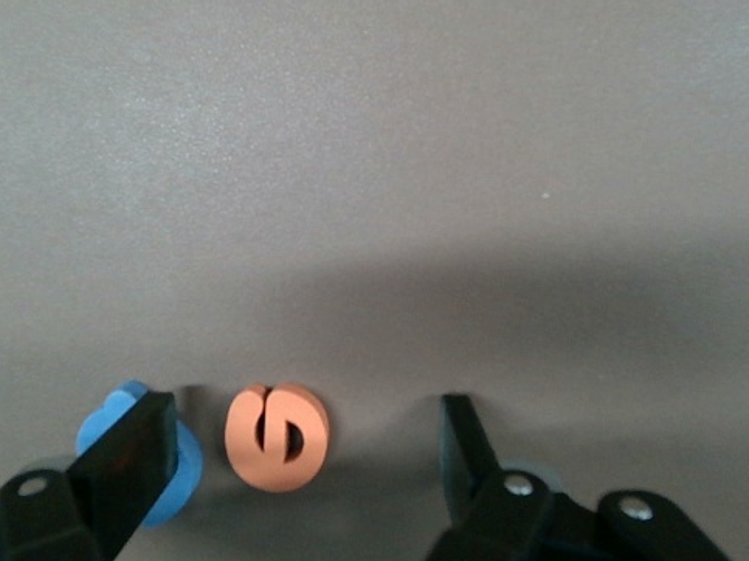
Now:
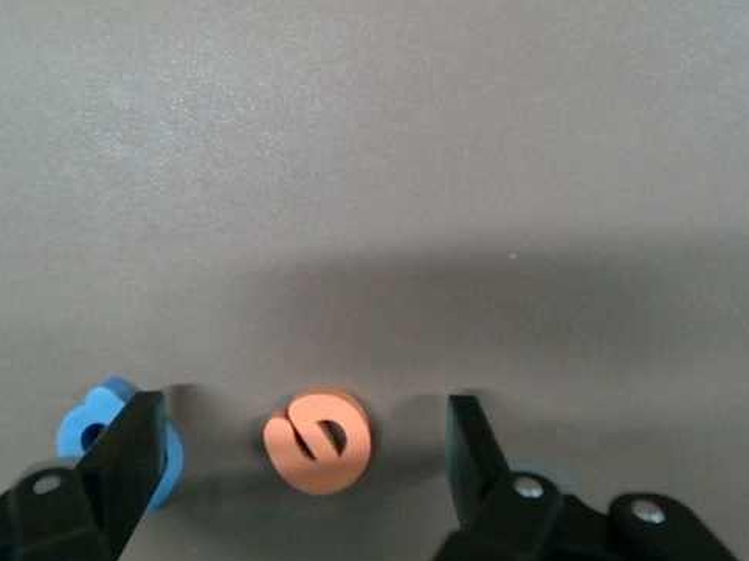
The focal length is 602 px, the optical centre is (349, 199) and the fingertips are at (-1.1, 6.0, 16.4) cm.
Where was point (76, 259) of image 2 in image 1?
[85, 265]
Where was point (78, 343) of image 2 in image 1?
[90, 349]
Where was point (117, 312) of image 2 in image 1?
[128, 317]
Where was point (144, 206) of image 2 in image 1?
[152, 209]
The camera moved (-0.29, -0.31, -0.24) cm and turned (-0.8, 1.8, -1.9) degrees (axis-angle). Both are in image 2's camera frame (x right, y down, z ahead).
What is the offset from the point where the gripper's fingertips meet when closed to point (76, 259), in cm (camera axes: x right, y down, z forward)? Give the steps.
Match in image 1: (85, 265)
Lens distortion: small
With the camera's turn undone = (85, 265) rotated by (0.8, -1.8, 1.9) degrees = (61, 248)
Shift in x = 61 − 76 = -15 px
Pixels from centre = 61 − 349 = -288 px
Depth = (focal length × move right − pixels from centre × move ahead) / shift = (602 × (-0.29) − (-288) × (-0.24)) / (-15) = (-174.58 − 69.12) / (-15) = -243.7 / (-15) = 16.2 cm
Right of the camera = (x − centre x) × depth / focal length = (76 − 349) × 16.2 / 602 = -7.3 cm
Down from the camera = (y − centre y) × depth / focal length = (259 − 199) × 16.2 / 602 = 1.6 cm
Offset = (right, down, depth) − fingertips = (-7.3, 1.6, 16.2) − (-1.1, 6.0, 16.4) = (-6.2, -4.4, -0.2) cm
Is that point where the fingertips would close? no
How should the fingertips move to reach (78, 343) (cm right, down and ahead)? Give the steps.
Match in image 1: (90, 349)
Lens distortion: small
With the camera's turn undone = (90, 349) rotated by (0.8, -1.8, 1.9) degrees = (63, 333)
Shift in x = 63 − 78 = -15 px
Pixels from centre = 63 − 349 = -286 px
Depth = (focal length × move right − pixels from centre × move ahead) / shift = (602 × (-0.29) − (-286) × (-0.24)) / (-15) = (-174.58 − 68.64) / (-15) = -243.22 / (-15) = 16.2 cm
Right of the camera = (x − centre x) × depth / focal length = (78 − 349) × 16.2 / 602 = -7.3 cm
Down from the camera = (y − centre y) × depth / focal length = (343 − 199) × 16.2 / 602 = 3.9 cm
Offset = (right, down, depth) − fingertips = (-7.3, 3.9, 16.2) − (-1.1, 6.0, 16.4) = (-6.2, -2.1, -0.2) cm
Is that point where the fingertips would close? no
